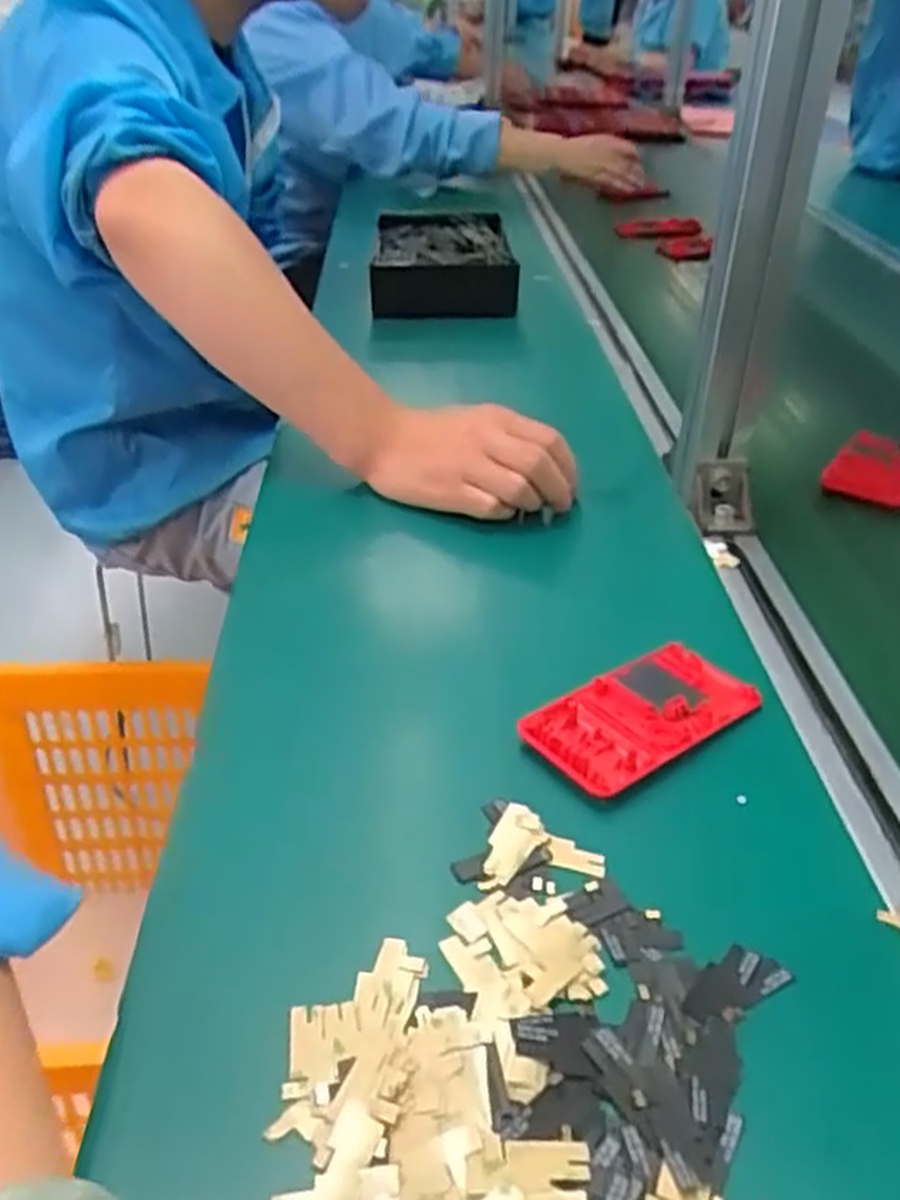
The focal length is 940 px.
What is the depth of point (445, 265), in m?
1.145
